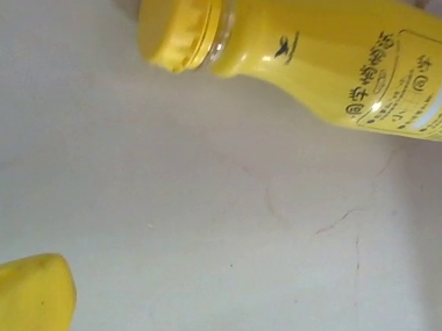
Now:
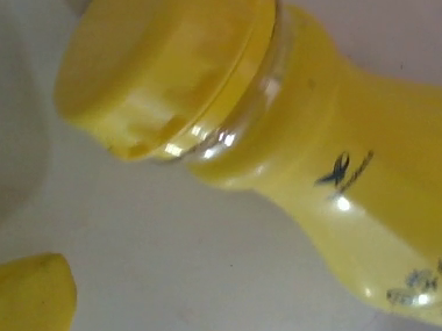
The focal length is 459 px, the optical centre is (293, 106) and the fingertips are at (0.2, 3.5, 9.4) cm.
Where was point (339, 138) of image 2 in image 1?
[276, 30]
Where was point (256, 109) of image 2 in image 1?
[228, 29]
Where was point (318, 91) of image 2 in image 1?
[254, 10]
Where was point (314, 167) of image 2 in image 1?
[270, 49]
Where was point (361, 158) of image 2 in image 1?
[293, 36]
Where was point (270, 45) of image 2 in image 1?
out of view
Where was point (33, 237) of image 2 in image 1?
[152, 137]
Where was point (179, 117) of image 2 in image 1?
[196, 38]
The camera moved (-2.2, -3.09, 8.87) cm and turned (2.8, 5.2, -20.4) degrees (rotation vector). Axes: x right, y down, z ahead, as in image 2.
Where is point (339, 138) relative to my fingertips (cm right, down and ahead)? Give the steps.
Match in image 1: (276, 30)
Lens distortion: small
Without the rotation = (276, 30) rotated by (-2.8, -5.2, 20.4) degrees = (259, 44)
Disparity in y = 44 - 138 = -94 px
Pixels from centre = 44 - 106 = -62 px
Depth = (focal length × move down - pixels from centre × move ahead) / disparity = (459 × (-3.09) - (-62) × 8.87) / (-94) = (-1418.31 - (-549.94)) / (-94) = -868.37 / (-94) = 9.2 cm
Right of the camera = (x - centre x) × depth / focal length = (339 - 293) × 9.2 / 459 = 0.9 cm
Down from the camera = (y - centre y) × depth / focal length = (138 - 106) × 9.2 / 459 = 0.6 cm
From the fingertips = (right, down, depth) - fingertips = (0.9, 0.6, 9.2) - (0.2, 3.5, 9.4) = (0.7, -2.9, -0.2) cm
If I closed now, would that point be between the fingertips? no
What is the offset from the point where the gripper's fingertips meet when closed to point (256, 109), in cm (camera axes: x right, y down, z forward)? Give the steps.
Match in image 1: (228, 29)
Lens distortion: small
Without the rotation = (228, 29) rotated by (-2.8, -5.2, 20.4) degrees = (214, 25)
Disparity in y = 25 - 109 = -84 px
Pixels from centre = 25 - 106 = -81 px
Depth = (focal length × move down - pixels from centre × move ahead) / disparity = (459 × (-3.09) - (-81) × 8.87) / (-84) = (-1418.31 - (-718.47)) / (-84) = -699.84 / (-84) = 8.3 cm
Right of the camera = (x - centre x) × depth / focal length = (256 - 293) × 8.3 / 459 = -0.7 cm
Down from the camera = (y - centre y) × depth / focal length = (109 - 106) × 8.3 / 459 = 0.1 cm
From the fingertips = (right, down, depth) - fingertips = (-0.7, 0.1, 8.3) - (0.2, 3.5, 9.4) = (-0.9, -3.4, -1.1) cm
If I closed now, would that point be between the fingertips? no
